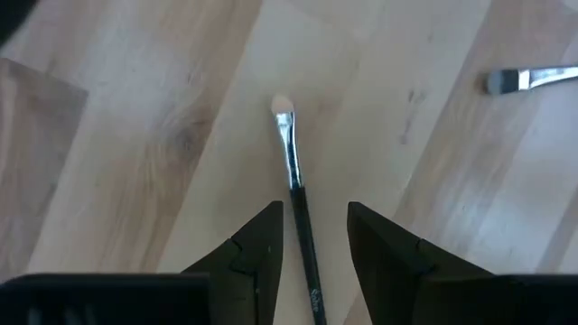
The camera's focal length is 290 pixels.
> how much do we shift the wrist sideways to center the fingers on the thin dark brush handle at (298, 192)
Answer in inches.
left: 0.3in
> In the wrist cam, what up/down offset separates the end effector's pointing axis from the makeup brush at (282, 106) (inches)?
up: 1.5in
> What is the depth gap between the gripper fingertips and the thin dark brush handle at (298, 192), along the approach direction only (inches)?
roughly 0.5in
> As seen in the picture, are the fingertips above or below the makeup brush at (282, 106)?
below
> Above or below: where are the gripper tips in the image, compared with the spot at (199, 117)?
below
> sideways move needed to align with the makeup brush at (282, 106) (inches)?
left: 0.5in
